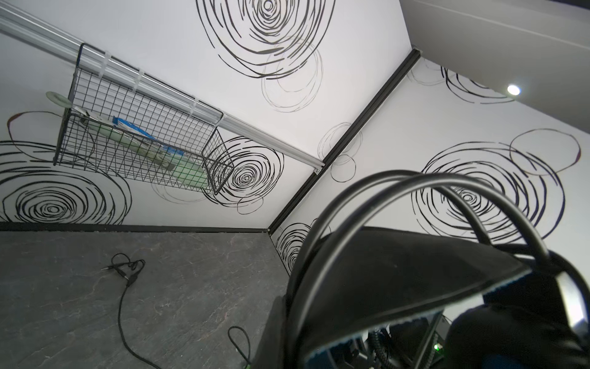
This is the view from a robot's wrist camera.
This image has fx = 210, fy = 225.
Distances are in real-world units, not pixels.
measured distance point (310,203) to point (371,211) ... 90.2 centimetres
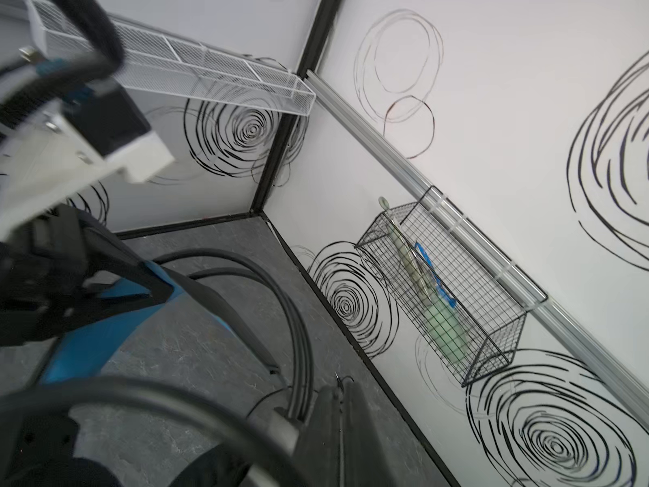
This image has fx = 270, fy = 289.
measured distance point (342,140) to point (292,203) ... 26.1 centimetres
